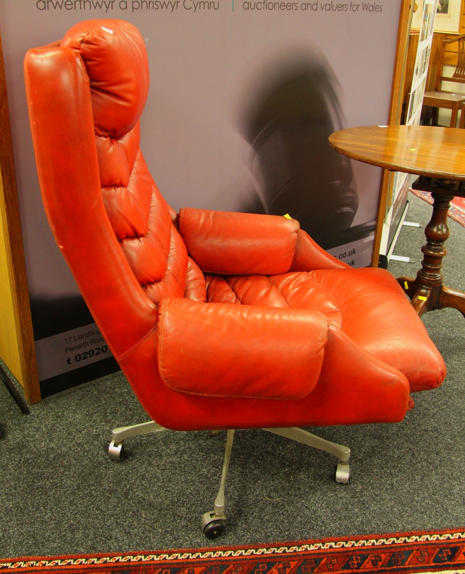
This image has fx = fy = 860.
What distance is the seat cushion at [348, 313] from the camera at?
2.19 m
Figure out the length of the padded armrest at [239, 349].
0.35 m
